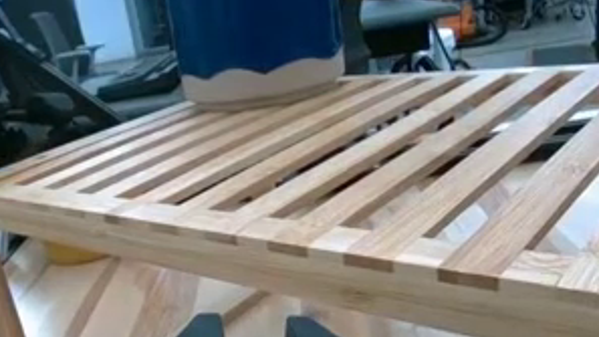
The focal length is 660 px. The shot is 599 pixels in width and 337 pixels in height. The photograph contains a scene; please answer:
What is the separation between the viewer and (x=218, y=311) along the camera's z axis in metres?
0.55

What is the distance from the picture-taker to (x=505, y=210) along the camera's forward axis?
0.19 meters

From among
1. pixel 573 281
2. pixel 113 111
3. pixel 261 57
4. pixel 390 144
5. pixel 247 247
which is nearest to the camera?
pixel 573 281

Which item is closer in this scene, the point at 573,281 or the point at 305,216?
the point at 573,281

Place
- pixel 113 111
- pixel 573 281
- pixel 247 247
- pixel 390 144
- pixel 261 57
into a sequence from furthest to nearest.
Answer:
1. pixel 113 111
2. pixel 261 57
3. pixel 390 144
4. pixel 247 247
5. pixel 573 281

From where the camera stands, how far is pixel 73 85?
787mm

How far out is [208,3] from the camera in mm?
399

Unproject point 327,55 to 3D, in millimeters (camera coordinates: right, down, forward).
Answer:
(15, -69, 419)

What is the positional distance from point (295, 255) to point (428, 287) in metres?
0.04

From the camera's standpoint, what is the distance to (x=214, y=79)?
16.19 inches

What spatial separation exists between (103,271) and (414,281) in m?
0.57

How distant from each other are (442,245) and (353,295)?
27 millimetres

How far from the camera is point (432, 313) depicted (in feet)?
0.55

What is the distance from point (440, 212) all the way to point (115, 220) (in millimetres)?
114

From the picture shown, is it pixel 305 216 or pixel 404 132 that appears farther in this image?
pixel 404 132

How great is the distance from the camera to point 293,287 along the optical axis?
0.634 feet

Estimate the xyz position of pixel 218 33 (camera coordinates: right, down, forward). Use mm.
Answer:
(-50, -81, 402)

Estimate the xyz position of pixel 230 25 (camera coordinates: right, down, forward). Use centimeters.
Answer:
(-4.3, -8.5, 39.9)

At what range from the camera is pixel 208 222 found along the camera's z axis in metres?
0.21

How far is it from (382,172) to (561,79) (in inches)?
5.49

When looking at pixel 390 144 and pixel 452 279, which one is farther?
pixel 390 144

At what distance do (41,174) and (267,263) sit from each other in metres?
0.17

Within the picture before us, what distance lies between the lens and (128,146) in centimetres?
34.5
